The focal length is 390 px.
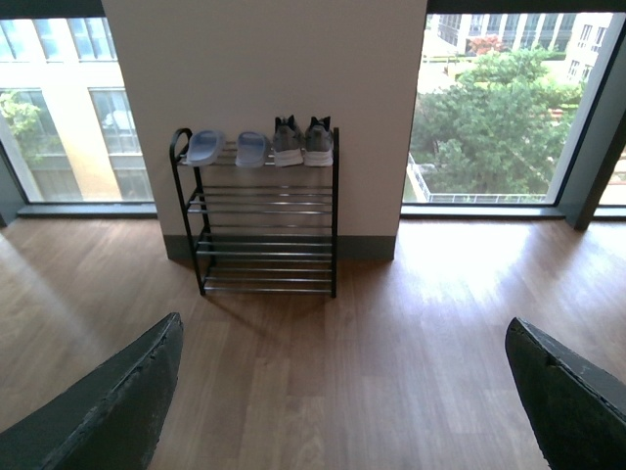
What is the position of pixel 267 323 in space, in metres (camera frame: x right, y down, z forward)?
(-0.141, 0.258, 1.199)

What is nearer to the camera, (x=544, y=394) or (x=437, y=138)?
(x=544, y=394)

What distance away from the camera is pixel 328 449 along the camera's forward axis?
2.856ft

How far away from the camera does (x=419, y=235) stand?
5.270 ft

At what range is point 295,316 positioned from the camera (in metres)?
1.224

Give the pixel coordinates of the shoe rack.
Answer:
(265, 220)

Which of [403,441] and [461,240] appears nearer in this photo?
[403,441]

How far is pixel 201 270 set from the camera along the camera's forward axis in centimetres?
140.2

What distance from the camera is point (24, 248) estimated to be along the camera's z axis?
5.051 ft

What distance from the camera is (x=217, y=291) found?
1324 millimetres

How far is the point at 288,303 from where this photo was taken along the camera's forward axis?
4.198 feet

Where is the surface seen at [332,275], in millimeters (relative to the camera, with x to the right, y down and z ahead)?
(63, 122, 1325)

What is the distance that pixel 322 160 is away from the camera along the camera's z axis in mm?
1197

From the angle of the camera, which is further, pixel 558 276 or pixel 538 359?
pixel 558 276

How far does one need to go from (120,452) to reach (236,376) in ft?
3.378

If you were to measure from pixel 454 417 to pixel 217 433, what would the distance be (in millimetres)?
564

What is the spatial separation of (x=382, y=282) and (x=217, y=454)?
758mm

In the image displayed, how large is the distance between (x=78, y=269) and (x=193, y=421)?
0.825m
